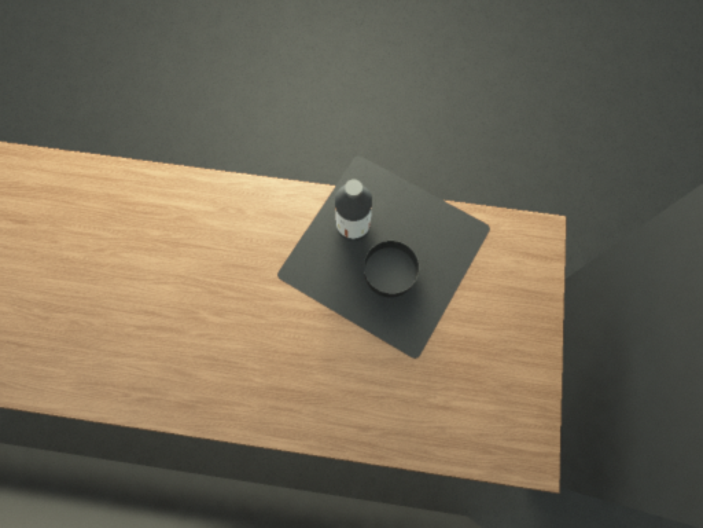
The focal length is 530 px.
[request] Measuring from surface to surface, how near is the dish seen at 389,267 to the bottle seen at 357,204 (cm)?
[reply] 3.8 centimeters
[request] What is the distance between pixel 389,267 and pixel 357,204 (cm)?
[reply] 17.0 centimeters
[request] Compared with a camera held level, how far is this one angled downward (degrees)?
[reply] 73 deg
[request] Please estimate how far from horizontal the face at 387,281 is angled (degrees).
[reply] 0 deg
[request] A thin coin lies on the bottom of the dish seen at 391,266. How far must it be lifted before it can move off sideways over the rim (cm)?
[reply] 3.6 centimeters
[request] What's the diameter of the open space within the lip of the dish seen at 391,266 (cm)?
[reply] 10.5 centimeters
